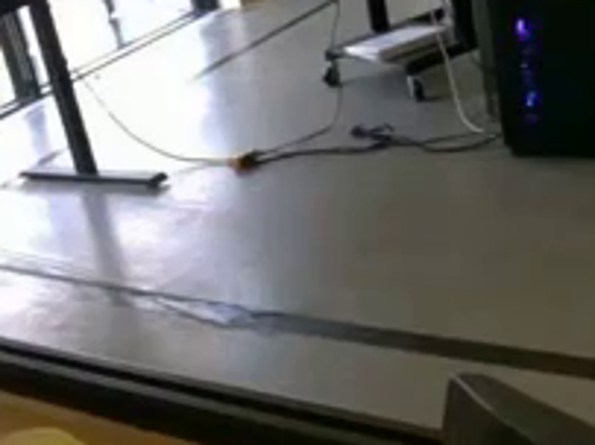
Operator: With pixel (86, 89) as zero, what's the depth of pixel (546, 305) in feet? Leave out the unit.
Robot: -7.8
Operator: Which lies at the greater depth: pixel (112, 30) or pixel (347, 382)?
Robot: pixel (112, 30)
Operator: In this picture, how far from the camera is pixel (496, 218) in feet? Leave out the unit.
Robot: 8.5
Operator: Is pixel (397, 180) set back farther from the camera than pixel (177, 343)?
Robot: yes
